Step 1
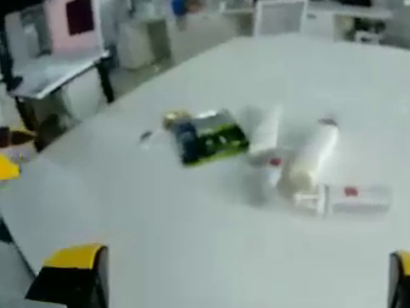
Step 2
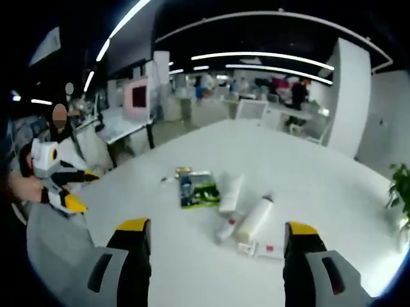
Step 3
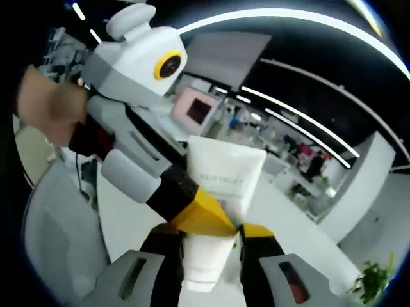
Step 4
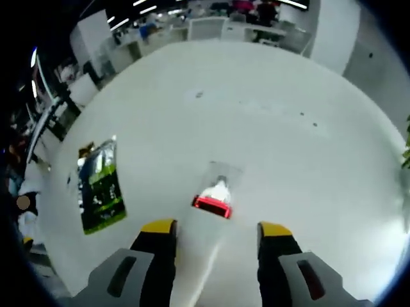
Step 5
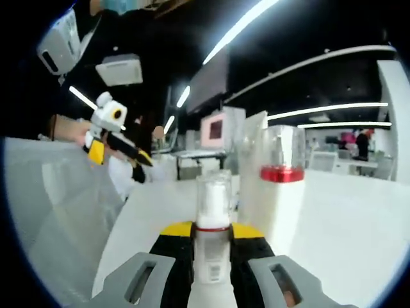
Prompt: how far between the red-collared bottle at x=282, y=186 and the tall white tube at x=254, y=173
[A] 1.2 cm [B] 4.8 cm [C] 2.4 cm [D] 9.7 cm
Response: B

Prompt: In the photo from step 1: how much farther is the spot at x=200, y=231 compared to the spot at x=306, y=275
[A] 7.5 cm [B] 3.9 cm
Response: A

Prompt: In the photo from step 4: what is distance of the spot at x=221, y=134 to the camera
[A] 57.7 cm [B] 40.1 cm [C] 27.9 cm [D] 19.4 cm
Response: D

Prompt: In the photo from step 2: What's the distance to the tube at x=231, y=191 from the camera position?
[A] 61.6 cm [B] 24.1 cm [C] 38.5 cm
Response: C

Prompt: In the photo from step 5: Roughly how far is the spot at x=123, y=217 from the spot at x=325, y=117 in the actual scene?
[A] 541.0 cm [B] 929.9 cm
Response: A

